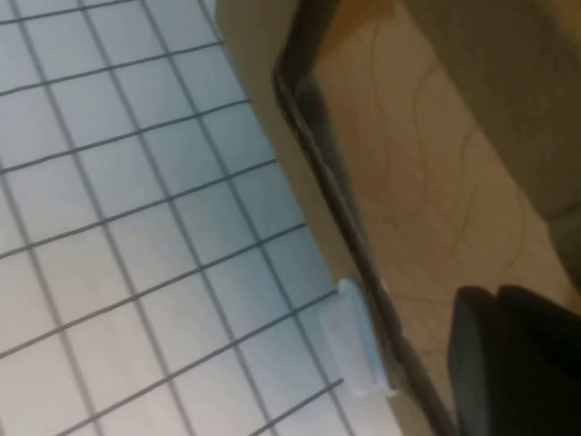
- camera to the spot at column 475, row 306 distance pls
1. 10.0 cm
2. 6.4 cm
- 1
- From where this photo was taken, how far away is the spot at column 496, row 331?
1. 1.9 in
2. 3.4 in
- 2
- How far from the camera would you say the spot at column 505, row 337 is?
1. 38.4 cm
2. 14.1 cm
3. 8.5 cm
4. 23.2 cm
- 3
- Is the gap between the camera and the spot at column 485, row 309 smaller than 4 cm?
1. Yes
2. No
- 2
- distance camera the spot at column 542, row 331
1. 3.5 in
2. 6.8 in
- 1
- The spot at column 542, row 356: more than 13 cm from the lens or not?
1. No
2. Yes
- 1
